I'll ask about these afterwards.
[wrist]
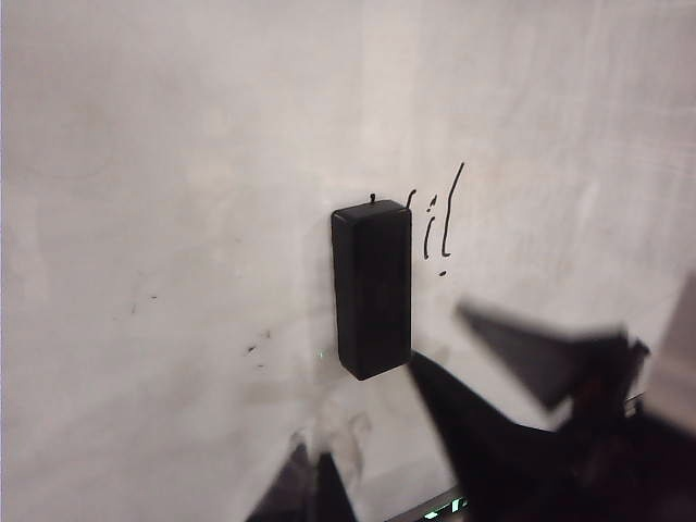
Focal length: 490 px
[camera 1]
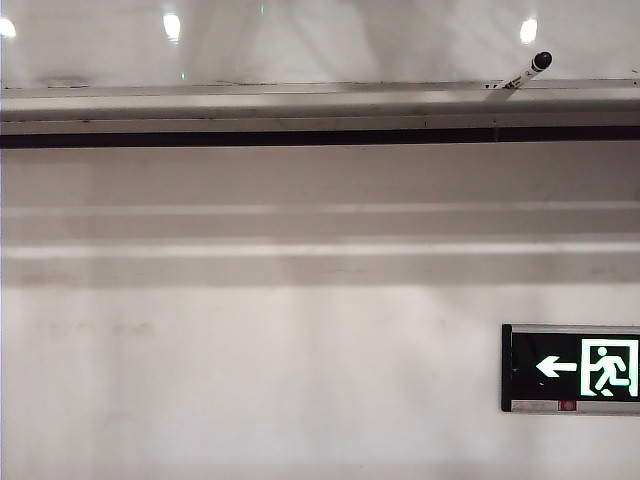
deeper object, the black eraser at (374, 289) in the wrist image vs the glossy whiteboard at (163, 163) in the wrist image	black eraser
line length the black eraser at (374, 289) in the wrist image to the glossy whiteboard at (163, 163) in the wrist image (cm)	15.2
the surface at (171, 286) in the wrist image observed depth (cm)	29.1
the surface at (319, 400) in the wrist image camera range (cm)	38.0
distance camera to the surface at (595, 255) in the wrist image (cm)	49.7
